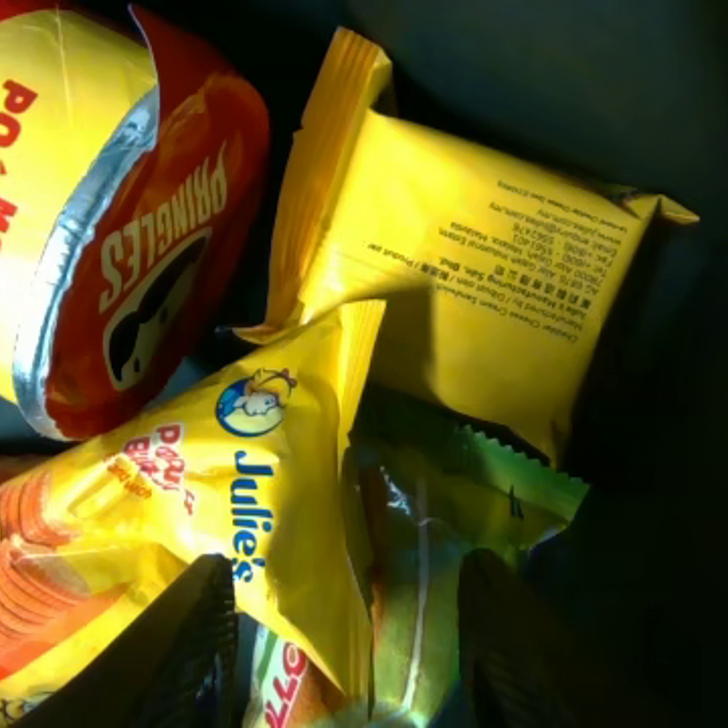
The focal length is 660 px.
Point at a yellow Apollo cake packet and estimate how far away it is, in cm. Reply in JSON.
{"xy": [429, 223], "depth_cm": 11.8}
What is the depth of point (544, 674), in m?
0.06
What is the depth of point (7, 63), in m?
0.08
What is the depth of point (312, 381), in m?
0.11
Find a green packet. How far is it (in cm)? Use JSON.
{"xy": [460, 496], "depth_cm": 13.0}
